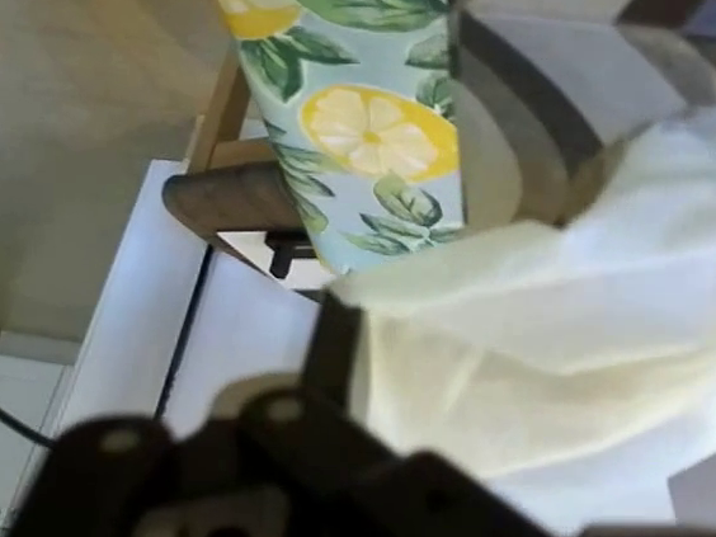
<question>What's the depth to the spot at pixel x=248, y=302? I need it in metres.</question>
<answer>I'd estimate 2.019m.</answer>
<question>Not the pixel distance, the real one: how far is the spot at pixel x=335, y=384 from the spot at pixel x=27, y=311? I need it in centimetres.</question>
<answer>My estimate is 357.8cm.</answer>
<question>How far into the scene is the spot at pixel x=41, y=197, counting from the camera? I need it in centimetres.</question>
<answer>Close to 255.5cm.</answer>
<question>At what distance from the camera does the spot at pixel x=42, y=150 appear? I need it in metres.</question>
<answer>About 2.300m.</answer>
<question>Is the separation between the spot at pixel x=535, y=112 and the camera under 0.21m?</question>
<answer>yep</answer>
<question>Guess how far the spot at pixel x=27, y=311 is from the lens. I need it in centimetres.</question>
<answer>Roughly 349.9cm from the viewpoint.</answer>
